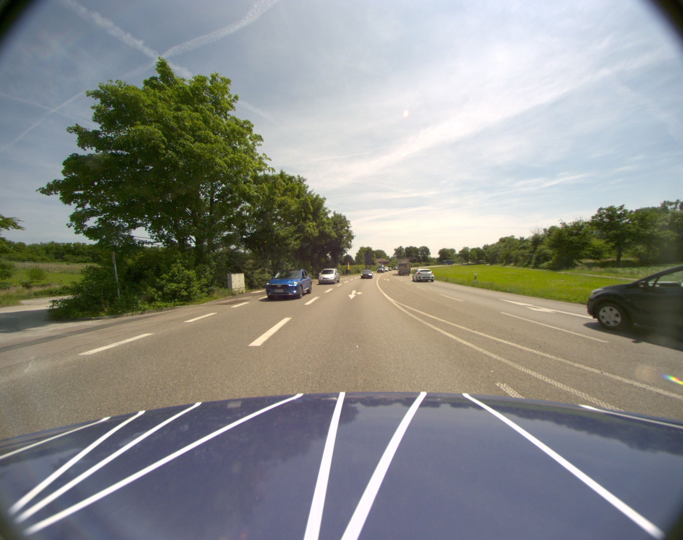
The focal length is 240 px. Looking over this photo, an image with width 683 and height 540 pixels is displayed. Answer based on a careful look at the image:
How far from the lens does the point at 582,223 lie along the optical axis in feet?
142

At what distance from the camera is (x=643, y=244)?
66.2 metres

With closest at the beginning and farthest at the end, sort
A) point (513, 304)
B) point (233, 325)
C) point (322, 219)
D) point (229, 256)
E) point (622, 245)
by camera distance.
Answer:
point (233, 325) → point (513, 304) → point (229, 256) → point (322, 219) → point (622, 245)

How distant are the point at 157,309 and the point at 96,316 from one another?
6.87 ft

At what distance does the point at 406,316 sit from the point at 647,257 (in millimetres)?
92952

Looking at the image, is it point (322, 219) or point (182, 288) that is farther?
point (322, 219)

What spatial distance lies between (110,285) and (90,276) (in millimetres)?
1038

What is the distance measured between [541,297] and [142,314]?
61.4ft

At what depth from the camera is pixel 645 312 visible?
15.6 ft

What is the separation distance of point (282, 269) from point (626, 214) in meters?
85.8

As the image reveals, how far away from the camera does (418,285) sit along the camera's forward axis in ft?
71.7

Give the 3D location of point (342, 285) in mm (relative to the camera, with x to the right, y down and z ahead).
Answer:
(-54, 1295, 24165)

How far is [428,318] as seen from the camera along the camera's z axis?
25.3ft

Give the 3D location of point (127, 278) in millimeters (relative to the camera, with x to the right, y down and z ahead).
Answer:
(-15211, 409, 16956)

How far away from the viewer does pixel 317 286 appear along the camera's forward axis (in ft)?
79.0

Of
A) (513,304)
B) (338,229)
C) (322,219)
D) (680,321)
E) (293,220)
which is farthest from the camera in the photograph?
(338,229)

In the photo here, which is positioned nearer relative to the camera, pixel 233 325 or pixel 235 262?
pixel 233 325

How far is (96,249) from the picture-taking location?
12.8 metres

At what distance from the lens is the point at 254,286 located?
741 inches

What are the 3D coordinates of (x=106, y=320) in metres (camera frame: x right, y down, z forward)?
(-9.56, 1.91, 9.68)

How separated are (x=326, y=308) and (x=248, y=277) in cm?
1021

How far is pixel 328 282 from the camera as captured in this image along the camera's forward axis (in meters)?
25.1

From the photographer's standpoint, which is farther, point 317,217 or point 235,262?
point 317,217
